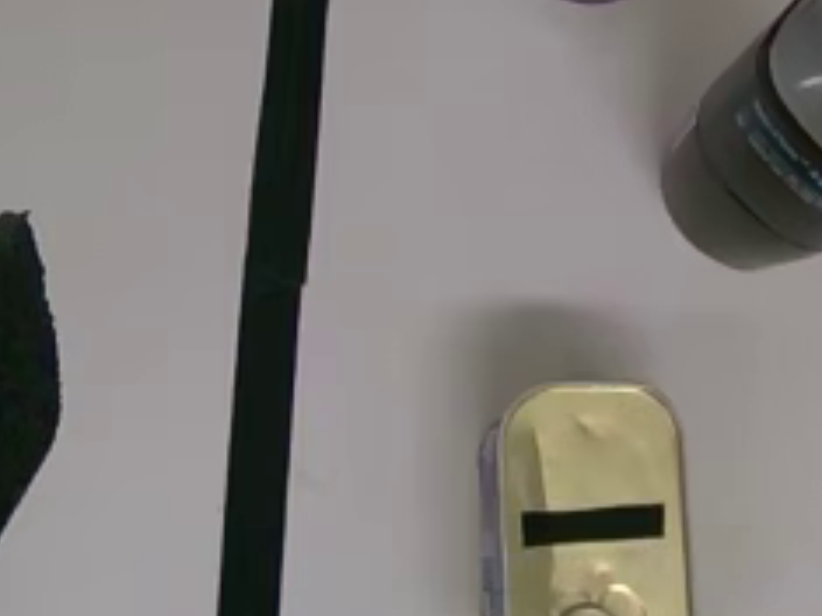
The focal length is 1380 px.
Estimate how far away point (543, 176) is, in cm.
47.6
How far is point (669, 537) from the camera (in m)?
0.406
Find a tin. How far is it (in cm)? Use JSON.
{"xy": [582, 474], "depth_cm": 40.4}
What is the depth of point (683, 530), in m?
0.409
